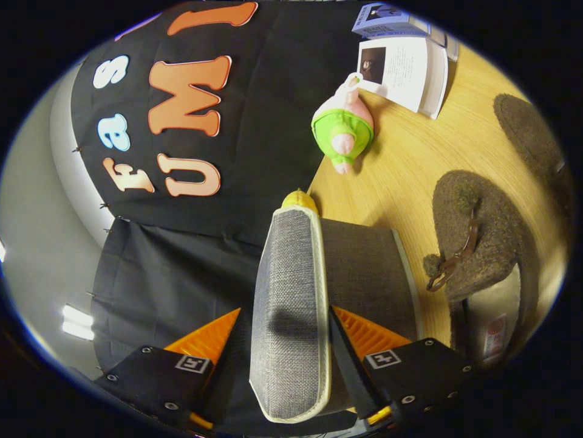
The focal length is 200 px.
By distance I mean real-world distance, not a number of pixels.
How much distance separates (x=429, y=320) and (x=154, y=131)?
962mm

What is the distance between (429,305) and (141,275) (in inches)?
50.69

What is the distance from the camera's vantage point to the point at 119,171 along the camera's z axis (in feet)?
2.356

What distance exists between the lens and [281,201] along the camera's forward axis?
2.964 ft

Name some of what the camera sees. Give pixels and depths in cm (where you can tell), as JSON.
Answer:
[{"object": "black cloth wall", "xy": [254, 121], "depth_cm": 58.3}, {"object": "pale plain wall", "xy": [27, 219]}, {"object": "light wooden tabletop", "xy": [406, 165], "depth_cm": 26.1}]

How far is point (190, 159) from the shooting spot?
705mm

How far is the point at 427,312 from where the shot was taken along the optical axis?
0.540 feet

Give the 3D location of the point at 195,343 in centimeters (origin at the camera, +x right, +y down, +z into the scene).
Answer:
(-5.3, 7.9, 8.0)

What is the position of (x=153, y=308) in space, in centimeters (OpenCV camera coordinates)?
(-76.1, 55.6, 79.6)

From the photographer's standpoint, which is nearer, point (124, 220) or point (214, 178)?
point (214, 178)

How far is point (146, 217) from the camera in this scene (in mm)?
1044

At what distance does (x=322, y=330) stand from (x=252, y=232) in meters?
1.030

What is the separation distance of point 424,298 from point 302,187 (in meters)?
0.710

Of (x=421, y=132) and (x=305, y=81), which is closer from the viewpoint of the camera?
(x=421, y=132)

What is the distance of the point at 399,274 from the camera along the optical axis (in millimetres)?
210

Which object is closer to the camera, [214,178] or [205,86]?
[205,86]

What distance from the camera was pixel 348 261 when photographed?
0.201 m

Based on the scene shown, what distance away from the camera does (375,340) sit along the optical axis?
3.32 inches
